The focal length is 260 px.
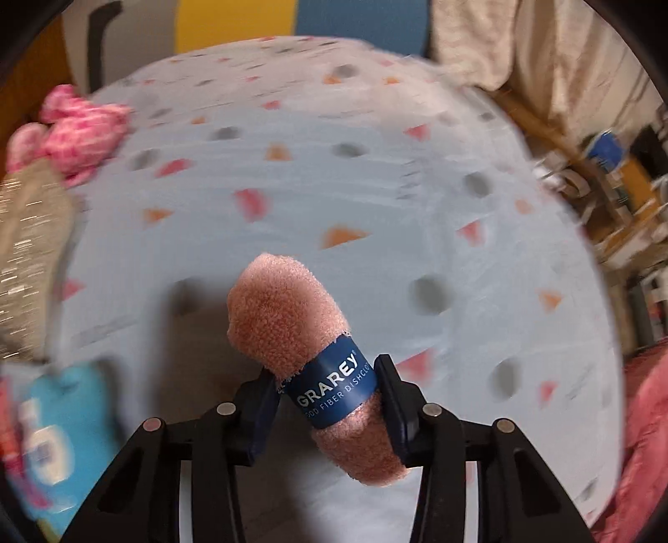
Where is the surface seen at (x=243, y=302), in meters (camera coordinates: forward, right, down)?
(0.107, -0.037, 0.004)

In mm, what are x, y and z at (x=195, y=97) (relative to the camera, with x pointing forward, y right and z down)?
(290, -220, -322)

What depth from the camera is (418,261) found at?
189 millimetres

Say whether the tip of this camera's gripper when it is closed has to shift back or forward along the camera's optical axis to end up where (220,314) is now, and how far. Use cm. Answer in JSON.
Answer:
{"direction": "forward", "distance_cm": 2.8}

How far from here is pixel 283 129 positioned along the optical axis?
23.8 cm

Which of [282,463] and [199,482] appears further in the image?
[282,463]

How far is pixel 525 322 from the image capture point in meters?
0.176

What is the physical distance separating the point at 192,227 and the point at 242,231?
1.78 inches

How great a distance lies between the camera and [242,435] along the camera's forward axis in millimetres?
72

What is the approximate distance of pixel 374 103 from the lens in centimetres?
24.9

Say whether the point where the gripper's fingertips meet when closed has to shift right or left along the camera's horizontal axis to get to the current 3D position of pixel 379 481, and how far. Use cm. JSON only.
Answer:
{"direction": "right", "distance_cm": 2.3}

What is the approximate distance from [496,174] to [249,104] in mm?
332

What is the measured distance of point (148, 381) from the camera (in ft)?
0.432

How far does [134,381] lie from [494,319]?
0.272 meters

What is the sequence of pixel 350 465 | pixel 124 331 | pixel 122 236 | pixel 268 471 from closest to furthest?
pixel 350 465, pixel 268 471, pixel 124 331, pixel 122 236

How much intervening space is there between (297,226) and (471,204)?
0.169 meters

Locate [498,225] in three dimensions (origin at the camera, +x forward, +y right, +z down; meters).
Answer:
(0.212, 0.172, -0.067)

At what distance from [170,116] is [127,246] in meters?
0.254

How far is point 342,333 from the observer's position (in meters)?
0.107

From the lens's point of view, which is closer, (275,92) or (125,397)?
(125,397)

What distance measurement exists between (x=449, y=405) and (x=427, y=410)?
0.084 metres

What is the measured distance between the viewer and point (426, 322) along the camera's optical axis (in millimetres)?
169

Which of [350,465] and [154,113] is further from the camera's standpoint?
[154,113]

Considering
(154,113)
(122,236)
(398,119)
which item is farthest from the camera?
(154,113)

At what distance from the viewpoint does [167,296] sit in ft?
0.518

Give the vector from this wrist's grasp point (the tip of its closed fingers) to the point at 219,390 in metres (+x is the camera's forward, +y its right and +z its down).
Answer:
(0.008, -0.067, 0.023)

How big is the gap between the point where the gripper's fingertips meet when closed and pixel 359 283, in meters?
0.067
